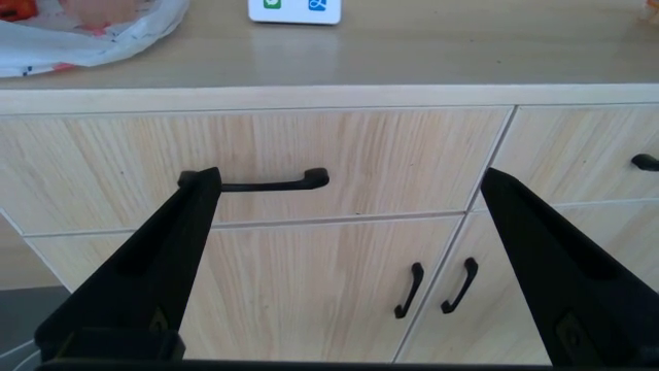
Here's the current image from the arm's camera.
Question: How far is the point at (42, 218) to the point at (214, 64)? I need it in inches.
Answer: approx. 7.9 in

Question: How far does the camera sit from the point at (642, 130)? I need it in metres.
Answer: approx. 0.311 m

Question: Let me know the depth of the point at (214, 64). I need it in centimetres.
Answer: approx. 24.8 cm

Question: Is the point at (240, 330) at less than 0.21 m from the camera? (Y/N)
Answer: N

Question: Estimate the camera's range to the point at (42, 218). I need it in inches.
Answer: approx. 11.1 in

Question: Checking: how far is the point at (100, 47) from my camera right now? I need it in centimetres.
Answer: approx. 22.1 cm

